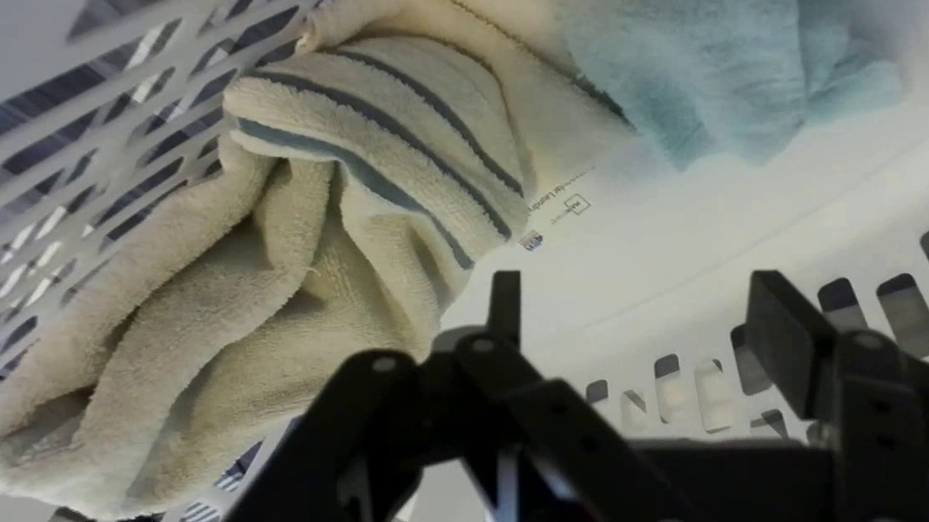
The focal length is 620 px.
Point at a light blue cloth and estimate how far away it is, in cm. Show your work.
Position in the image: (704, 18)
Edges: (577, 62), (850, 19)
Size in the image = sqrt((850 - 577)^2 + (62 - 19)^2) = 276 px
True size ≈ 11.4 cm
Distance = focal length * true size / size in the image = 620 * 11.4 / 276 = 25.6 cm
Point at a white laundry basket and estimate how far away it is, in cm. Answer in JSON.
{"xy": [647, 243], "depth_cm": 38.6}
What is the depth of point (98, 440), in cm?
22.6
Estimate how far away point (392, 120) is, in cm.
25.7
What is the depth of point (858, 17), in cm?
28.3
